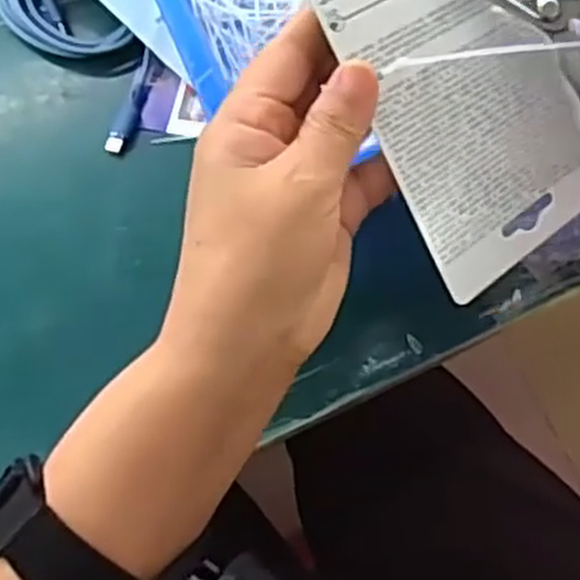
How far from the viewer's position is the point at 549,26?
0.308 meters

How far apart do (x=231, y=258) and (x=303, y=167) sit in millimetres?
39

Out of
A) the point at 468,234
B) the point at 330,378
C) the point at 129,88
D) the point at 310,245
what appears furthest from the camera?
the point at 129,88

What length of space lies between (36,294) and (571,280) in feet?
0.884

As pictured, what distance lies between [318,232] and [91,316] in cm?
18.4

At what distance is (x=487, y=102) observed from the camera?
1.060 ft

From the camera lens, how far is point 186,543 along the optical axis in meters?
0.321

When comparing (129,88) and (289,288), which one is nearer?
(289,288)

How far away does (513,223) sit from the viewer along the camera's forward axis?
1.109 feet

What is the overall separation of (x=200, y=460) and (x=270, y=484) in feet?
1.210

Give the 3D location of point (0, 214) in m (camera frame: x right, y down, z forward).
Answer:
(-0.147, -0.042, 0.452)

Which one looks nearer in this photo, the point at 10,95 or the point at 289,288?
the point at 289,288

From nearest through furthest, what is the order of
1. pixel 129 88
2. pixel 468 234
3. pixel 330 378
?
1. pixel 468 234
2. pixel 330 378
3. pixel 129 88

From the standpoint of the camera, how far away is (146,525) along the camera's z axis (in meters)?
0.294

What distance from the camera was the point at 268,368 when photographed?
29.5 cm

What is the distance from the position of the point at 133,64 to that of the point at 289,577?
37.3cm

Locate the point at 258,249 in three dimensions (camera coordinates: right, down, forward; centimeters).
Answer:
(-0.9, -1.4, 27.7)

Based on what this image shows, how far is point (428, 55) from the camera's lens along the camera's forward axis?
1.015 ft

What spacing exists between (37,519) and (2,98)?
0.850 feet

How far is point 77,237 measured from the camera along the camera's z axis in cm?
44.3

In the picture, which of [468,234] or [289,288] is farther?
[468,234]

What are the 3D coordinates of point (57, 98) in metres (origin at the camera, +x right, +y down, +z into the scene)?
(-0.127, -0.107, 0.469)

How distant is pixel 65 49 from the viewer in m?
0.468
